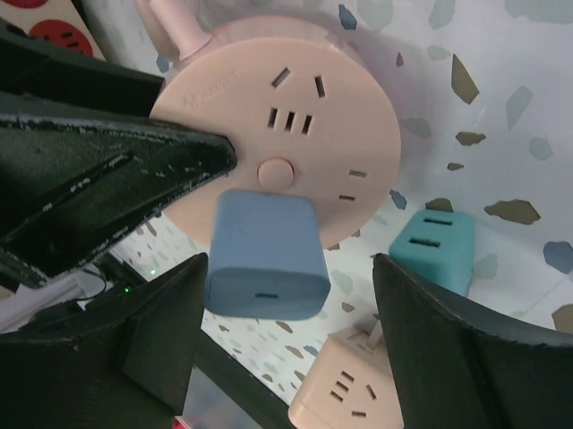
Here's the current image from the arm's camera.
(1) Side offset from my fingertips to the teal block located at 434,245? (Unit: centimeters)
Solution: right 5.9
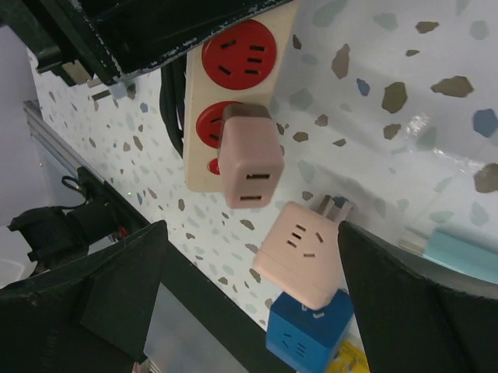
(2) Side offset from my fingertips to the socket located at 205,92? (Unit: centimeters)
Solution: left 2.5
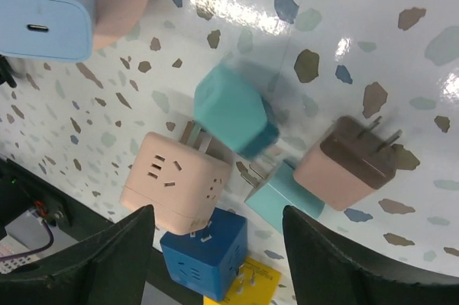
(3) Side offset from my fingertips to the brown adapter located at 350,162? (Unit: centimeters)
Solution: right 7.2
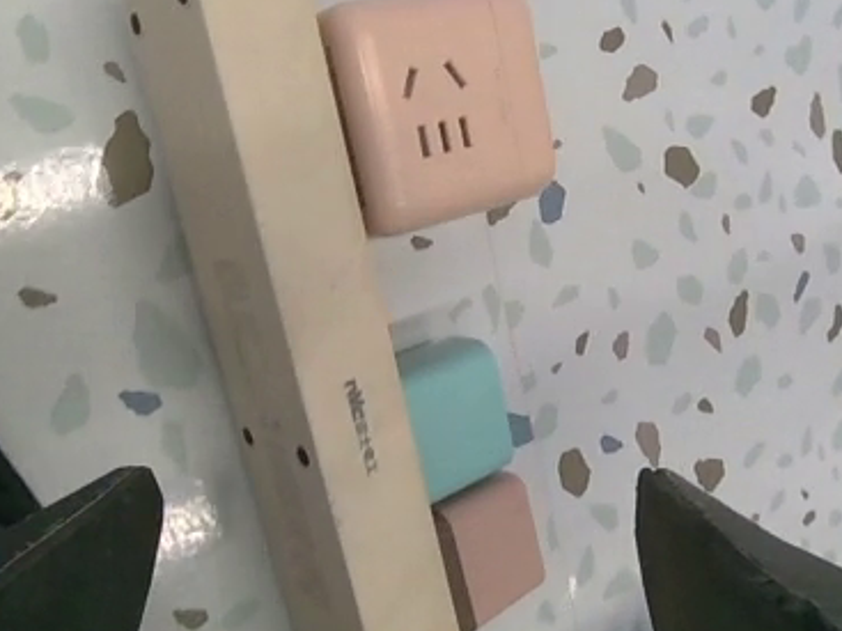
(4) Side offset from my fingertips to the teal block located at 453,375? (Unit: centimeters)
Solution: right 1.1
